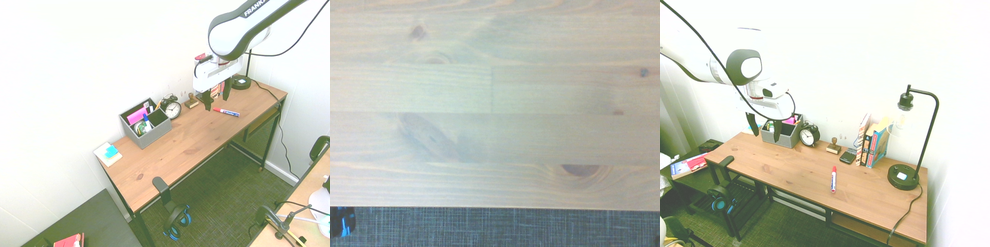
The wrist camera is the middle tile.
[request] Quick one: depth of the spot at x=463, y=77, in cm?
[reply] About 37.1 cm
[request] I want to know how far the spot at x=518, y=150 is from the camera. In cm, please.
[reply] About 37.0 cm
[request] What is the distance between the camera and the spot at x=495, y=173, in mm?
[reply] About 369 mm
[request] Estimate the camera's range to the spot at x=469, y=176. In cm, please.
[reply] About 36.9 cm
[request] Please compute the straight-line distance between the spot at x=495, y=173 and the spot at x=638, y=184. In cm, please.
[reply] About 12.7 cm
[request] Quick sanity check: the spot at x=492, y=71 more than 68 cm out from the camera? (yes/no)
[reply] No
